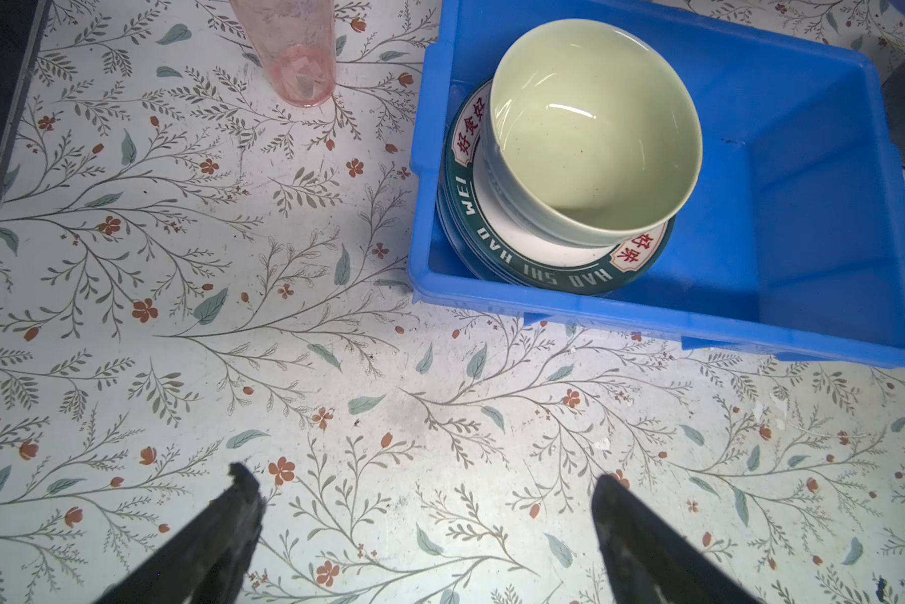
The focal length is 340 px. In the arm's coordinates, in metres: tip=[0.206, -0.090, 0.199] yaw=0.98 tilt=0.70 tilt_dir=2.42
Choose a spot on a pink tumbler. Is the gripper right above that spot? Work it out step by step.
Pink tumbler: pixel (286, 26)
Where the gripper would land: (394, 425)
Offset right in the picture ≈ -0.083 m
Offset up in the picture ≈ 0.262 m
Picture right, in the arm's axes = (cos(yaw), sin(yaw)) = (cos(0.98), sin(0.98)) = (0.557, 0.830)
Picture up, in the arm's axes = (-sin(yaw), cos(yaw)) = (-0.830, 0.557)
Move = offset right × picture right + offset up × picture up = -0.083 × (0.557, 0.830) + 0.262 × (-0.830, 0.557) = (-0.264, 0.077) m
New position = tip + move = (0.206, -0.090) + (-0.264, 0.077) = (-0.058, -0.013) m
Distance to move = √((-0.264)² + 0.077²) = 0.275 m
Lined up (within 0.02 m)? 0.275 ≥ 0.02, so no
